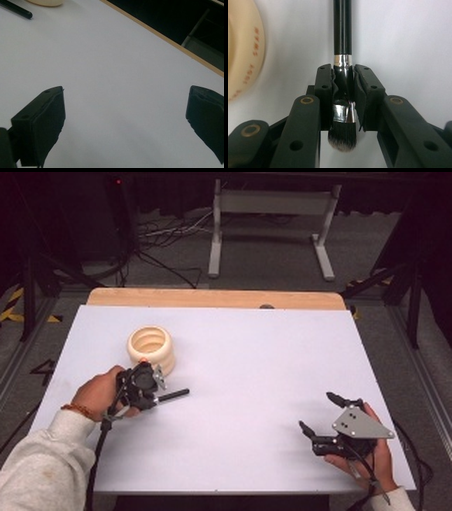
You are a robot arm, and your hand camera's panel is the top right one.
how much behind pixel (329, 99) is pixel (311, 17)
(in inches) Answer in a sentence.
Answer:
Pixel (311, 17) sits deeper in the scene than pixel (329, 99), by 1.2 in.
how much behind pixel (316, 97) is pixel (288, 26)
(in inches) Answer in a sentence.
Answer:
Pixel (288, 26) sits deeper in the scene than pixel (316, 97), by 1.4 in.
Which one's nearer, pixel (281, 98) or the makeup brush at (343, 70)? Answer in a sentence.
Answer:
Pixel (281, 98) and the makeup brush at (343, 70) differ in depth, and the closer of them is the makeup brush at (343, 70).
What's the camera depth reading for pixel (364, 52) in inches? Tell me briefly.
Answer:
Pixel (364, 52) lies at roughly 4.3 in from the camera.
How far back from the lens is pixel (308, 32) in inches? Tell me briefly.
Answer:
In camera coordinates, pixel (308, 32) has a depth of 4.4 in.
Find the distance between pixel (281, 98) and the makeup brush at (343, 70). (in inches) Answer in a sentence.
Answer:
The direct distance between pixel (281, 98) and the makeup brush at (343, 70) works out to 2.3 in.
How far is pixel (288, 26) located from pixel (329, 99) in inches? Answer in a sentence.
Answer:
The segment joining pixel (288, 26) and pixel (329, 99) has a length of 2.7 in.
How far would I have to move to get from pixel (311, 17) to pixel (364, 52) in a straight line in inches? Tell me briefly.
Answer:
The Euclidean distance from pixel (311, 17) to pixel (364, 52) measures 1.8 in.
